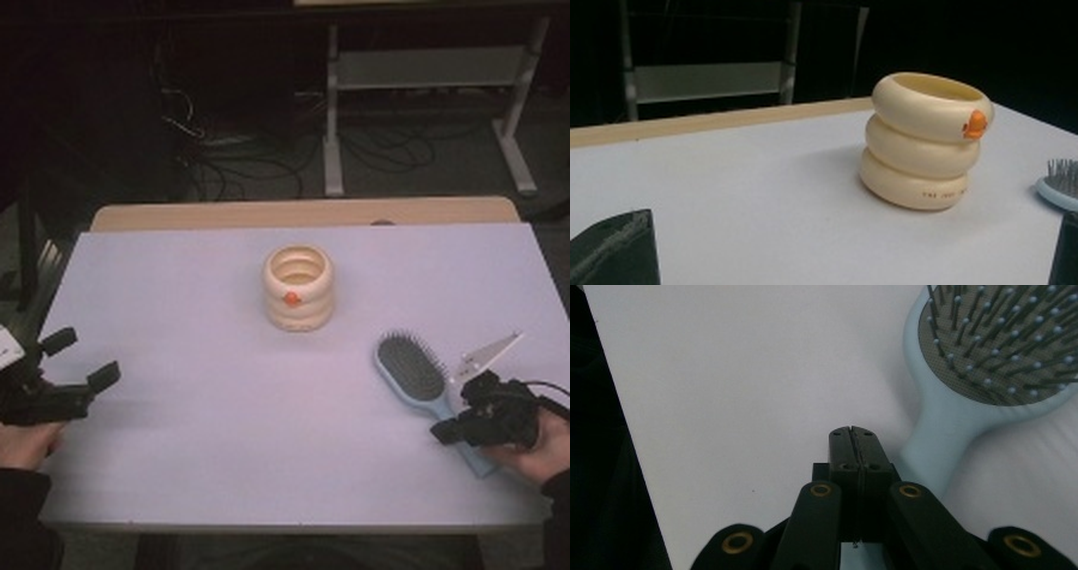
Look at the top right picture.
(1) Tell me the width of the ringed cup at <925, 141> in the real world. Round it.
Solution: 10 centimeters
